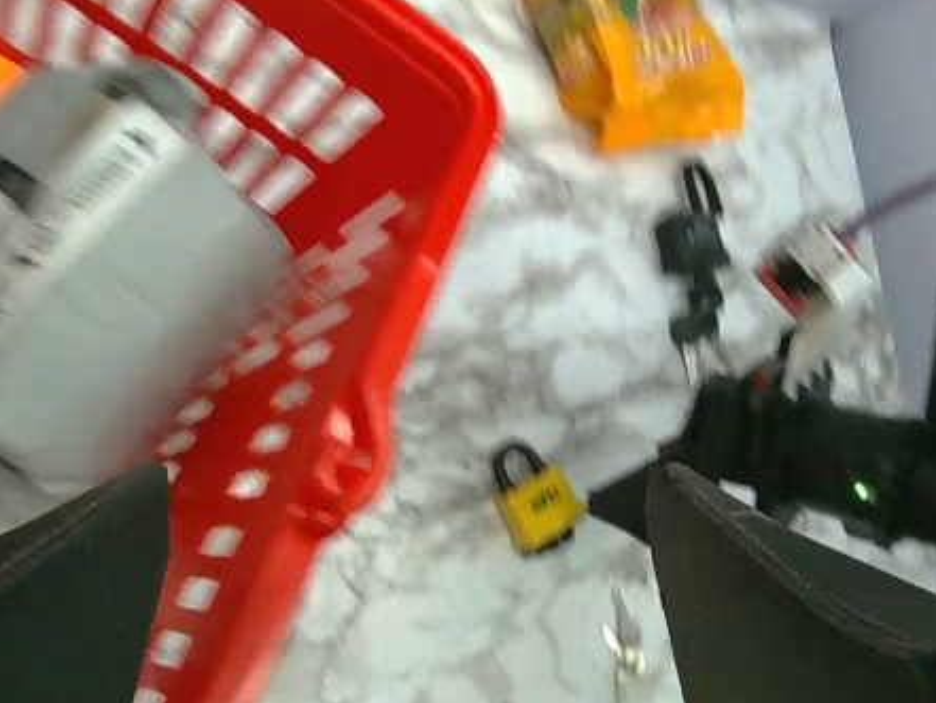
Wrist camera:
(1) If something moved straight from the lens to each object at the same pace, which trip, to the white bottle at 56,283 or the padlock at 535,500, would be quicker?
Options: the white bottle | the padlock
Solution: the white bottle
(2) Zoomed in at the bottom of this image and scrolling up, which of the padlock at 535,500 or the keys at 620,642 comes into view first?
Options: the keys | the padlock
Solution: the keys
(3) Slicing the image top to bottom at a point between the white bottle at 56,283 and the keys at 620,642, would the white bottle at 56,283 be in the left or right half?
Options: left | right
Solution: left
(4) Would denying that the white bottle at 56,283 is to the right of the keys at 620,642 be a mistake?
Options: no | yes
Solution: no
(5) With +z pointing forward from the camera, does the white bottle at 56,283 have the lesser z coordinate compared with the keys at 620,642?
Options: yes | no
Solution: yes
